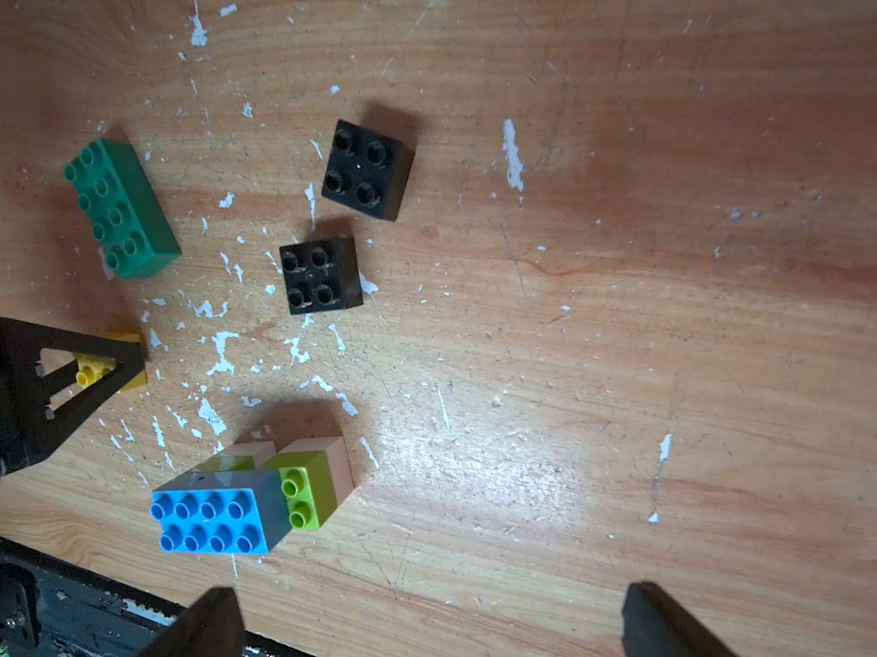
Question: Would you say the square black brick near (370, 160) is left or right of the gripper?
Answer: left

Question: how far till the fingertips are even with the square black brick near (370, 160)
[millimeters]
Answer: 138 millimetres

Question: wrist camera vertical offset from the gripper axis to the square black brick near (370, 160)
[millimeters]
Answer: up by 80 millimetres

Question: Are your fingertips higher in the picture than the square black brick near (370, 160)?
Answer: no

